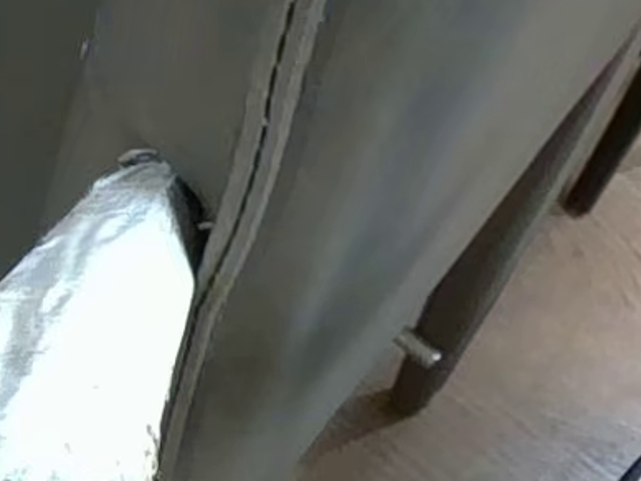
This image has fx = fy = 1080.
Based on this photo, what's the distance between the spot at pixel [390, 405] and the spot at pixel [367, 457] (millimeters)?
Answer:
51 millimeters
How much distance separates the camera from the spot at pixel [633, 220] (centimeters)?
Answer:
110.3 centimeters
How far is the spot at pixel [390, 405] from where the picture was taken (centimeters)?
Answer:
91.2 centimeters
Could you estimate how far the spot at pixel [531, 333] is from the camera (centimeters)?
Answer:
99.1 centimeters
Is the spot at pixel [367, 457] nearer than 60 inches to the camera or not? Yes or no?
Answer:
yes
